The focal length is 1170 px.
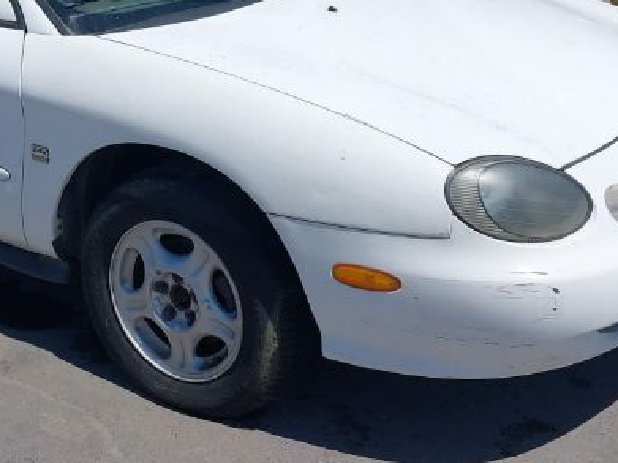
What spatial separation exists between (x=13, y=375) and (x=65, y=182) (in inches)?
27.9

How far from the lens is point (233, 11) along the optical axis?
3.55 metres

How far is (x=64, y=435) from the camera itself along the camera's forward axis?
11.2 ft

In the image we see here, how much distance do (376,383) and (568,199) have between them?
1.02 meters

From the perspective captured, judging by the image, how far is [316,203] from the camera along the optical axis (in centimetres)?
297

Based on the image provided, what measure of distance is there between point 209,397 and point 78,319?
0.93m

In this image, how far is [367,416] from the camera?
353cm

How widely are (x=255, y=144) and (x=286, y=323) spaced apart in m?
0.50

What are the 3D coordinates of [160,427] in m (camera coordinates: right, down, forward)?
(-0.44, 0.57, 3.45)

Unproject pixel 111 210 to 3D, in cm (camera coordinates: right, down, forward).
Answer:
(-57, -6, 337)

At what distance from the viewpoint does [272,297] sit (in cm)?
315

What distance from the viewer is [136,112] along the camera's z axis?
323cm

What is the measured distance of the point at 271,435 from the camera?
342 centimetres

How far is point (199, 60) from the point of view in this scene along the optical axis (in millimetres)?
3226

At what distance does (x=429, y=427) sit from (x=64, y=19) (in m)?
1.63

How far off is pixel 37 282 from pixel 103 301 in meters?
0.99

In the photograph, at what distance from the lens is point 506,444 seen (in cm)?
339

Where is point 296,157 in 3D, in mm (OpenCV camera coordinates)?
(-33, -190, 2988)
